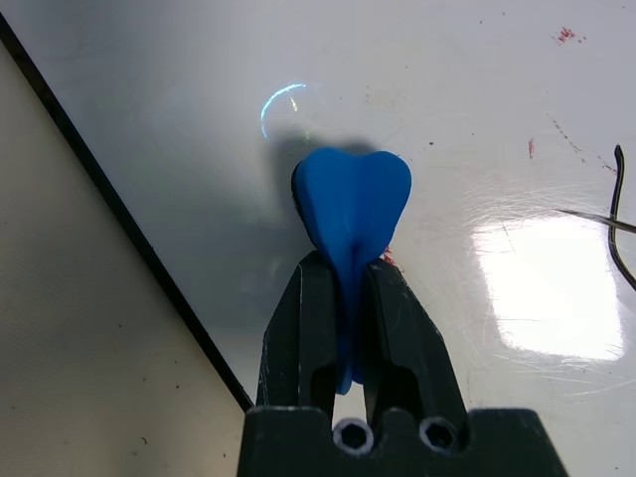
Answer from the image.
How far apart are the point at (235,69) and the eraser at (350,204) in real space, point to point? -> 5.6 cm
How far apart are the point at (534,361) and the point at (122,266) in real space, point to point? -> 14.1 cm
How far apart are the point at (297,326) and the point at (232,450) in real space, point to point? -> 6.9 cm
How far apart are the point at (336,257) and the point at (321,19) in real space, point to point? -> 7.2 cm
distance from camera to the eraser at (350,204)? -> 11.2 cm
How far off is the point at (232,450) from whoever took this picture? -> 12.7 cm
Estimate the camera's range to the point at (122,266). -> 12.4 cm
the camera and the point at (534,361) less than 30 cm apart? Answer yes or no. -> yes
